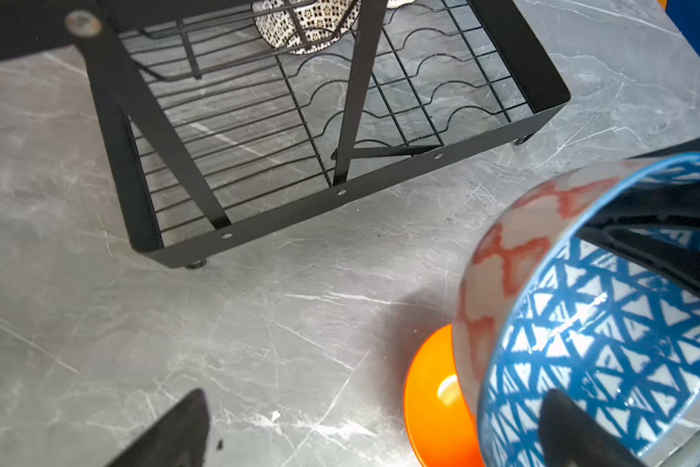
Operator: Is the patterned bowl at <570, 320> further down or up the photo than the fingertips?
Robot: Up.
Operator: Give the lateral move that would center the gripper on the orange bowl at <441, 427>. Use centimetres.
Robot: Right 5.2 cm.
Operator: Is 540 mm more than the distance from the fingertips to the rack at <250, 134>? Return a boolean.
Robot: True
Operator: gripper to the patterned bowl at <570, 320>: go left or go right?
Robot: Right.
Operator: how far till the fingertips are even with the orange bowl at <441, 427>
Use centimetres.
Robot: 11.4 cm.
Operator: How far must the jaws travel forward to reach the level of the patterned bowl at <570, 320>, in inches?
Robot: 2.0 in.
